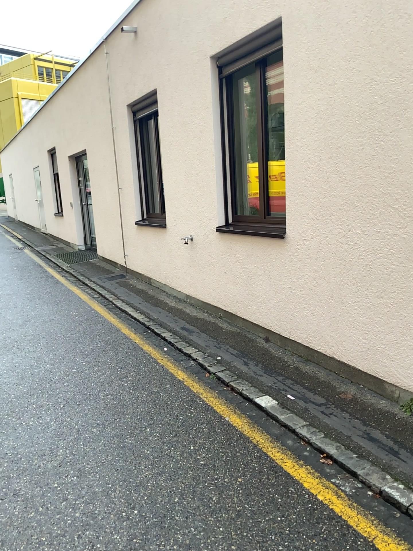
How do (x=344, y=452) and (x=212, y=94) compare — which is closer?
(x=344, y=452)

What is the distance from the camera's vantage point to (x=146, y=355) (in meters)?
4.23

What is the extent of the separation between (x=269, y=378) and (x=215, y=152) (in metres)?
2.38

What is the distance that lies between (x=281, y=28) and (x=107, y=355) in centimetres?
314

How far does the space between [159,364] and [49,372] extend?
3.02 feet

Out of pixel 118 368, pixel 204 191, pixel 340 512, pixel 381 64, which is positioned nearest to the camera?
pixel 340 512

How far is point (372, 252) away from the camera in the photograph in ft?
10.1

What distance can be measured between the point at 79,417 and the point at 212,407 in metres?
0.92

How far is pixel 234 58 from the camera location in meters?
4.30

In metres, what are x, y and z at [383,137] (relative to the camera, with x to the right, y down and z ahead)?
(1.11, -0.83, 2.87)

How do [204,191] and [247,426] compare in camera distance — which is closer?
[247,426]

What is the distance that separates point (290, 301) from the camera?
3.98 metres

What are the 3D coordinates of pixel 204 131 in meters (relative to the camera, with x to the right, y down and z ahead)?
(-0.01, -1.43, 4.74)

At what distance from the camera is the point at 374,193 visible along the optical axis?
299 cm

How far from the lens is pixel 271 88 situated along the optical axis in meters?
4.27

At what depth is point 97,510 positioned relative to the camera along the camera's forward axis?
2225 millimetres

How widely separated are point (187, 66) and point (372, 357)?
11.6 ft

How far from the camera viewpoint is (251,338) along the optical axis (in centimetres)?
448

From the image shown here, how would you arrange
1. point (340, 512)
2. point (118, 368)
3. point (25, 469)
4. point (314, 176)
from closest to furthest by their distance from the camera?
point (340, 512) → point (25, 469) → point (314, 176) → point (118, 368)

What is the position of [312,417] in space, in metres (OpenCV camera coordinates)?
(0.70, 0.97, 2.99)

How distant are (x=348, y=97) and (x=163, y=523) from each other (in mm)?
2781

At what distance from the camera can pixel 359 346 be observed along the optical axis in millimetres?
3338

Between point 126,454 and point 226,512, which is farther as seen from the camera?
point 126,454
